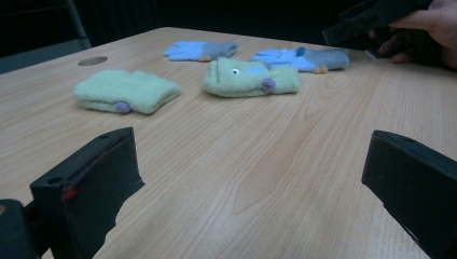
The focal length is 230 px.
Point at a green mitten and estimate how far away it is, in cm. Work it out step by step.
Position in the image: (116, 91)
Opposite edges: (73, 90), (179, 93)
Size in pixels = √((179 - 73)² + (93 - 90)²) = 106 px
Real size ≈ 11.7 cm
Depth = focal length · real size / size in pixels = 230 · 11.7 / 106 = 25.4 cm
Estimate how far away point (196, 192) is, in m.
0.165
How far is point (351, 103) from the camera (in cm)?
25.4
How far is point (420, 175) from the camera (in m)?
0.067
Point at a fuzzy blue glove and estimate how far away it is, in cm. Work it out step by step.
Position in the image: (316, 62)
Opposite edges: (251, 58), (348, 61)
Size in pixels = √((348 - 251)² + (61 - 58)²) = 97 px
Real size ≈ 13.7 cm
Depth = focal length · real size / size in pixels = 230 · 13.7 / 97 = 32.5 cm
